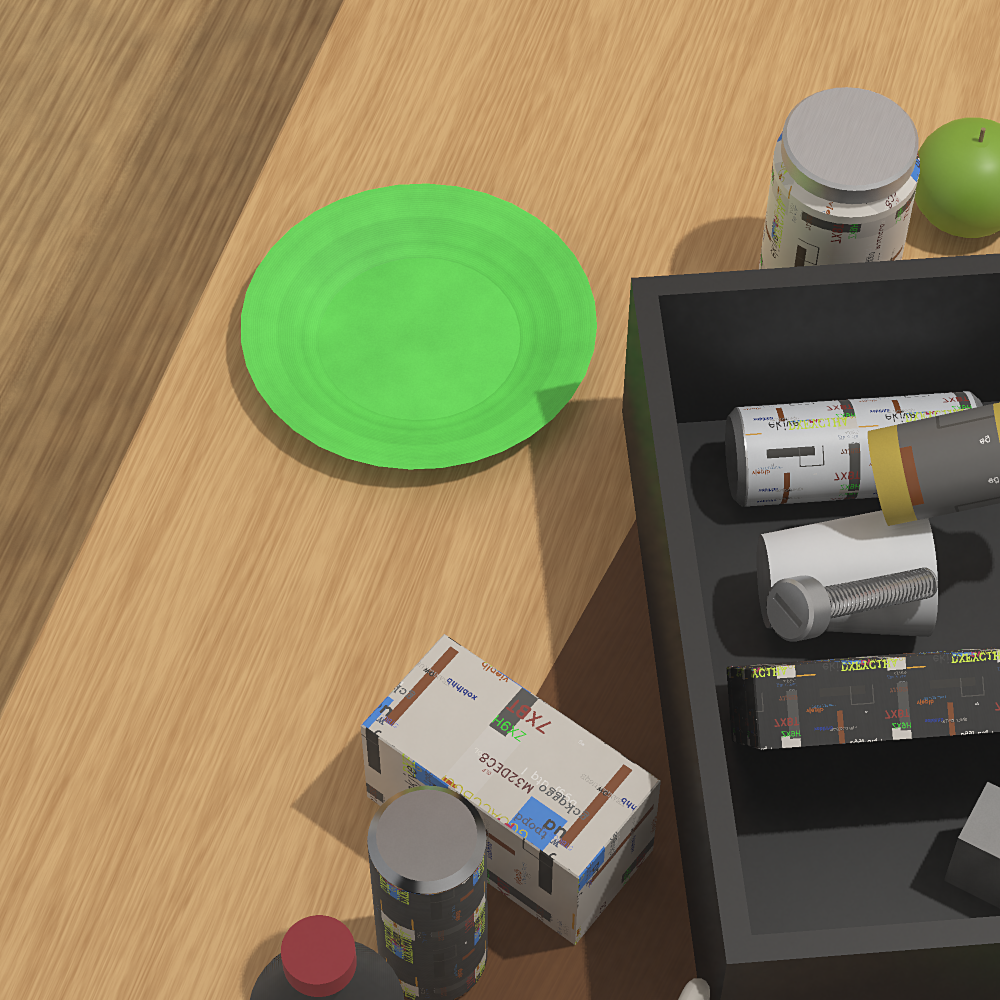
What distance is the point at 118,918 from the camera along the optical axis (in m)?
1.29

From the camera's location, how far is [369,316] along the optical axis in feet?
4.89

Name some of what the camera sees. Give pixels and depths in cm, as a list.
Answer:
- plate (418, 326): 148.7 cm

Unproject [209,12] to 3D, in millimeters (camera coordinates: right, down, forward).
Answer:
(-309, -518, 2800)

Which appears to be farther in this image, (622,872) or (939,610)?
(939,610)

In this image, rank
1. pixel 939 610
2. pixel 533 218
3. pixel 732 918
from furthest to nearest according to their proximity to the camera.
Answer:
1. pixel 533 218
2. pixel 939 610
3. pixel 732 918

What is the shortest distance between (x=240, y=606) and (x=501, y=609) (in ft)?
0.45

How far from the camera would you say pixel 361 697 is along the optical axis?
1362mm

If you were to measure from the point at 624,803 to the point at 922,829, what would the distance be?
171 millimetres

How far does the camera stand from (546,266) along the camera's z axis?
4.912ft

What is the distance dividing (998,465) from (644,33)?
1.465ft

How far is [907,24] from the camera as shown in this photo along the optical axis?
5.309 feet

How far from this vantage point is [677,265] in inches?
59.68

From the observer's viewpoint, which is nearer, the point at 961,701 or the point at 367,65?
the point at 961,701

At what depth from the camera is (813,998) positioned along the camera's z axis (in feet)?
3.92

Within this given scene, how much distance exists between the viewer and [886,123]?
1.40 meters

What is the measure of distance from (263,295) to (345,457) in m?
0.12

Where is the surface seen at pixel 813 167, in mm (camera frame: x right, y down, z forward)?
(165, -175, 1387)
